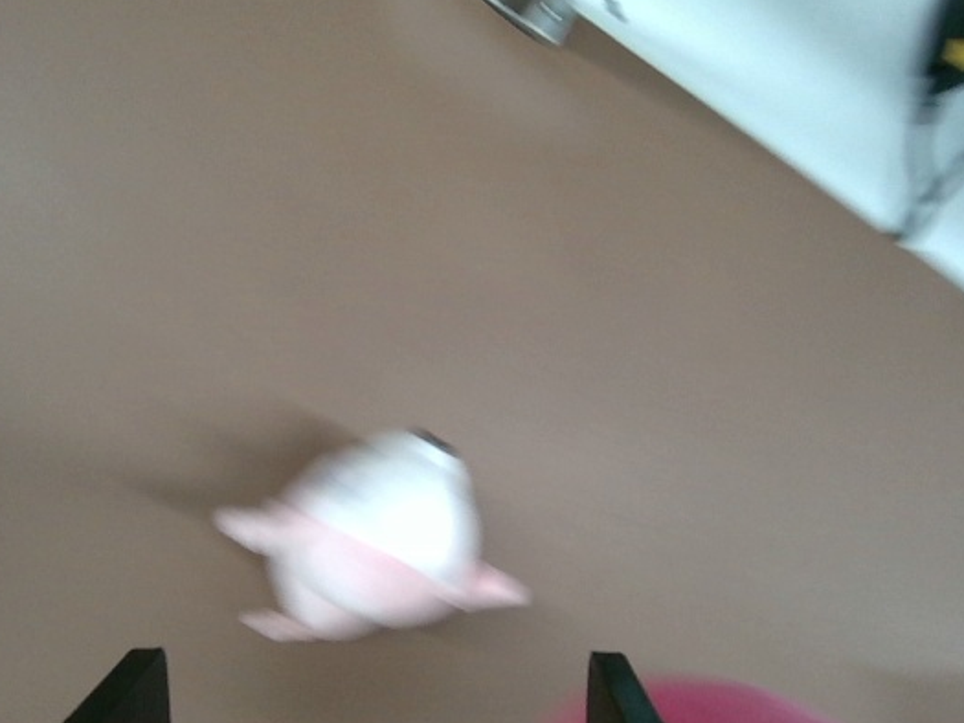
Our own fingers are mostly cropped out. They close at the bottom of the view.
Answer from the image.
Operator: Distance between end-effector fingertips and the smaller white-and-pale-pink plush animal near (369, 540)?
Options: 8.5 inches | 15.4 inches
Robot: 8.5 inches
